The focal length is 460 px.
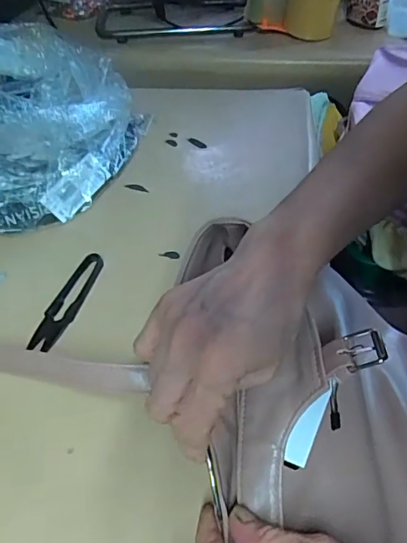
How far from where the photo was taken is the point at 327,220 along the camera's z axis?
294 mm

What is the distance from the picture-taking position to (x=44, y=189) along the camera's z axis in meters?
0.46

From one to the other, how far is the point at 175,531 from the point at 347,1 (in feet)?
2.87

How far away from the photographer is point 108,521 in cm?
29.6

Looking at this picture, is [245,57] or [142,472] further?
[245,57]

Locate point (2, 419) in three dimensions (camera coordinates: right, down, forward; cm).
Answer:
(-13.5, 9.9, 35.0)

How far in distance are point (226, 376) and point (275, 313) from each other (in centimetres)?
4.6

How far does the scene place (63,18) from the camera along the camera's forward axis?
86.9cm

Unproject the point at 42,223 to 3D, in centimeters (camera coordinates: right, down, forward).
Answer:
(-15.2, -4.8, 46.9)

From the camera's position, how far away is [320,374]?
28.9 centimetres

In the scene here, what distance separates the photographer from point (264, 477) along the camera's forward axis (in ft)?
0.93

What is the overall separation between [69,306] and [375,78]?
502 mm

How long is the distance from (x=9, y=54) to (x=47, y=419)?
0.43 metres

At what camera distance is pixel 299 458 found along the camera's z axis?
29.6 centimetres

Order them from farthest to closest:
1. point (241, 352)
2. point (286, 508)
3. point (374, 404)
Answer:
1. point (374, 404)
2. point (286, 508)
3. point (241, 352)

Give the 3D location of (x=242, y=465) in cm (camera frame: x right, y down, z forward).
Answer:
(2.6, 11.7, 29.3)

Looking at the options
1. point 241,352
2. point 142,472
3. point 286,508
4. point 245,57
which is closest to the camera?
point 241,352

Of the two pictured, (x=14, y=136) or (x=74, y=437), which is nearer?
(x=74, y=437)

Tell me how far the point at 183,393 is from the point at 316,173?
176mm

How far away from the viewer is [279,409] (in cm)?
29.6

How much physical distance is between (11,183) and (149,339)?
0.25m

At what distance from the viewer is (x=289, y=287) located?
273mm

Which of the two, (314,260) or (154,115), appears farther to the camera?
(154,115)
